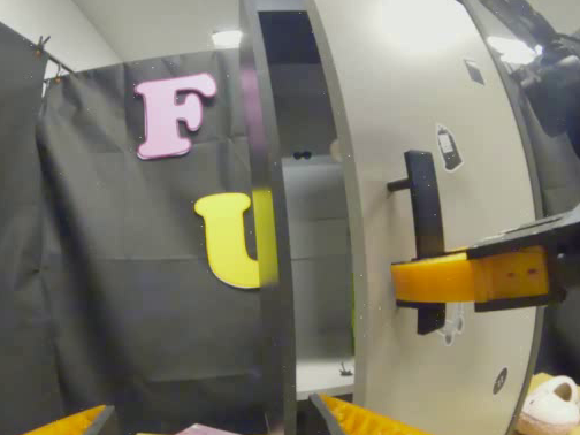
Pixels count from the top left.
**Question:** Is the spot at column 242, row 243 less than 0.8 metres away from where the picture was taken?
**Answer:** no

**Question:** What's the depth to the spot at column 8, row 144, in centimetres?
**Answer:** approximately 87.8 centimetres

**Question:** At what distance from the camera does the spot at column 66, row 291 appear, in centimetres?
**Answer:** approximately 95.4 centimetres

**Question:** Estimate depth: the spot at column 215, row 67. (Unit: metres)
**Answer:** approximately 1.163 metres

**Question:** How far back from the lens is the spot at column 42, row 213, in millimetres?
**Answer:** approximately 988 millimetres

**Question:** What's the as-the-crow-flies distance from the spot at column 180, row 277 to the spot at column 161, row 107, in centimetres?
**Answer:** approximately 63.6 centimetres

